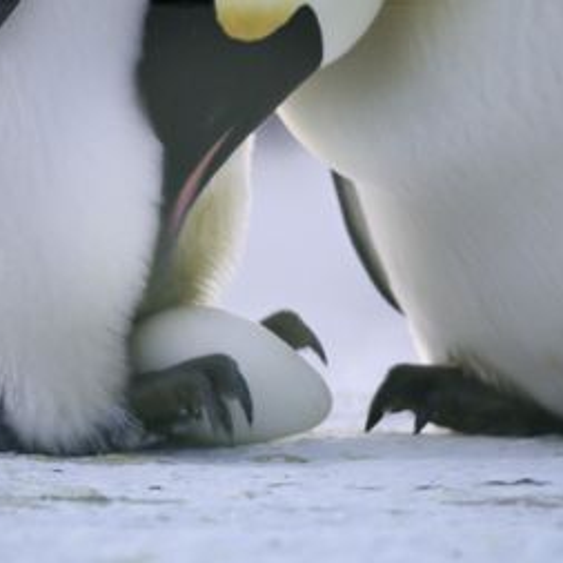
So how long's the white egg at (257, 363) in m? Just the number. 0.12
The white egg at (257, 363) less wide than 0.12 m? yes
